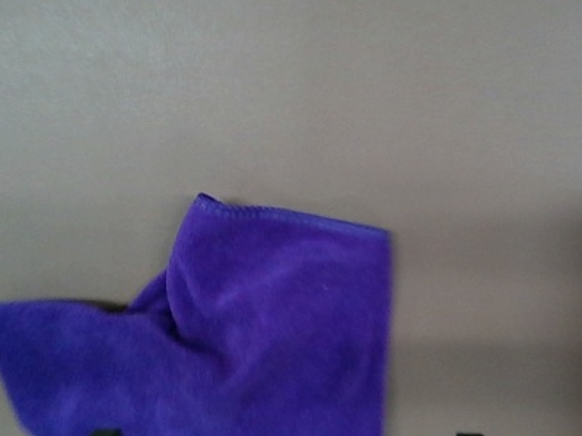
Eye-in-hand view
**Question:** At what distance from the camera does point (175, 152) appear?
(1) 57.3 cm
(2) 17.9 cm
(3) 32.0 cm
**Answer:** 3

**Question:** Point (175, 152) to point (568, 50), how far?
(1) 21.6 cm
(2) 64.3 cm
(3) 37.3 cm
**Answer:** 1

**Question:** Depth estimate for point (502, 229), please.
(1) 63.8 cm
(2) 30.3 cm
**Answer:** 2

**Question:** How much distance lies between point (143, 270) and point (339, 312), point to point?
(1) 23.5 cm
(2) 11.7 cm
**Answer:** 2

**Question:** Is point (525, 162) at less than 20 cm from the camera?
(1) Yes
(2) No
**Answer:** 2

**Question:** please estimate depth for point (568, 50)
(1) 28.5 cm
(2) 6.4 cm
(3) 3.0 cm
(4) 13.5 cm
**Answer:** 1

